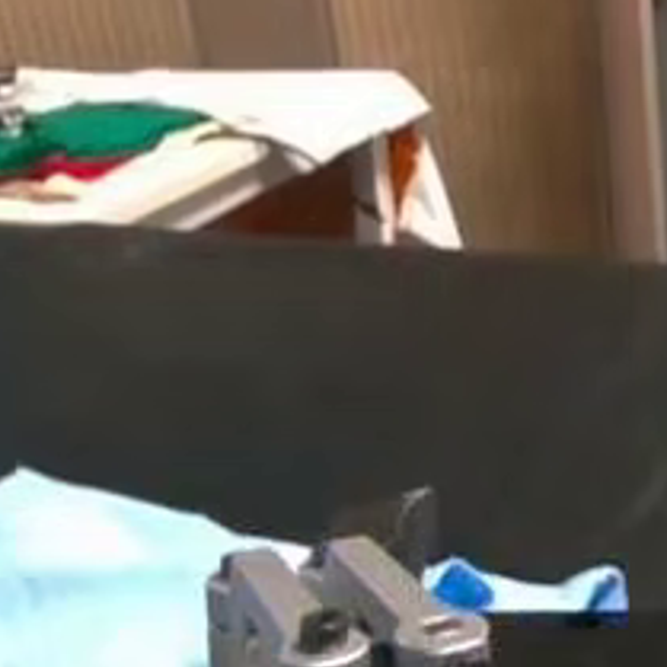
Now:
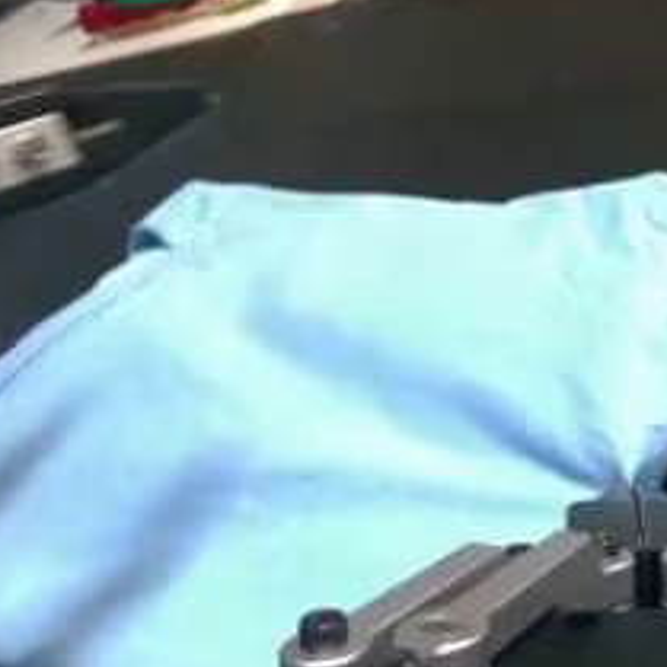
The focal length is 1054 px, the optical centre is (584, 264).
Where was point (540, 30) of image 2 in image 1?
[326, 317]
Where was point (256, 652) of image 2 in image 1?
out of view
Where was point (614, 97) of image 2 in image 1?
[372, 406]
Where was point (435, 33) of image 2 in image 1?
[232, 290]
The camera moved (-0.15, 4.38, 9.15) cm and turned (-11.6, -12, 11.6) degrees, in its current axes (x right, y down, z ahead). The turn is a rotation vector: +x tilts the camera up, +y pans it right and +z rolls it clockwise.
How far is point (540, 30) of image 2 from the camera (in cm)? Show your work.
In image 1: (326, 317)
Lens distortion: small
Corrected for the turn = (326, 317) rotated by (11.6, 12, -11.6) degrees = (544, 132)
Parallax in y = 132 − 30 = 102 px
Pixels from centre = 132 − 264 = -132 px
Depth = (focal length × move down − pixels from centre × move ahead) ÷ parallax = (1054 × 4.38 − (-132) × 9.15) ÷ 102 = (4616.52 − (-1207.8)) ÷ 102 = 5824.32 ÷ 102 = 57.1 cm
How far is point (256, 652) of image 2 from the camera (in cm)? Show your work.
In image 1: out of view, so can't triangulate
Depth ≈ 24.3 cm
